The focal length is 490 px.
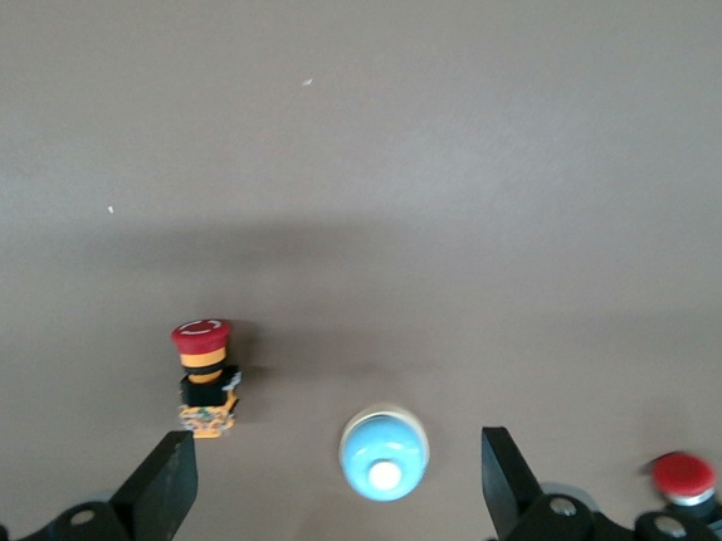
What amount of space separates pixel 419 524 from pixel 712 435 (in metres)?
0.230

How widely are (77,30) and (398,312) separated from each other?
0.296m

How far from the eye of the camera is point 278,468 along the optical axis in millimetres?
373

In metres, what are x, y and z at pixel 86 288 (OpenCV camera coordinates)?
(-0.200, 0.013, 0.356)

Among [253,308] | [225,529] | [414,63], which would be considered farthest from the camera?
[225,529]

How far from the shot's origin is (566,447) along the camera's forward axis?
1.194 feet

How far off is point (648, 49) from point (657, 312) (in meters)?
0.183

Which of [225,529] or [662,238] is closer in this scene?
[662,238]

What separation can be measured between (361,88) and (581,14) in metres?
0.156

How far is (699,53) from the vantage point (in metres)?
0.320

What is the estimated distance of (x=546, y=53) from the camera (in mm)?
323

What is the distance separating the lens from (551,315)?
1.145 feet

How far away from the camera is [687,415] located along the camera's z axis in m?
0.357

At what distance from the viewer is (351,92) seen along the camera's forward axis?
331 mm

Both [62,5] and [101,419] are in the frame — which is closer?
[62,5]

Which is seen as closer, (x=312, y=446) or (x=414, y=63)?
(x=414, y=63)

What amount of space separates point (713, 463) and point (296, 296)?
1.106 ft

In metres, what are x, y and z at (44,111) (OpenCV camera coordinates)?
(-0.221, -0.112, 0.339)

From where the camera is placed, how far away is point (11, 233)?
0.352 metres

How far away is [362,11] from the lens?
323mm

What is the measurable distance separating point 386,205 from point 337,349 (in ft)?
0.361

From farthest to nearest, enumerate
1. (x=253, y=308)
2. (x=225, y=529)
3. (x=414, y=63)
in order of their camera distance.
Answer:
(x=225, y=529), (x=253, y=308), (x=414, y=63)

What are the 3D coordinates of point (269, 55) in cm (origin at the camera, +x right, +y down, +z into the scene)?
(-6.2, -14.7, 32.9)
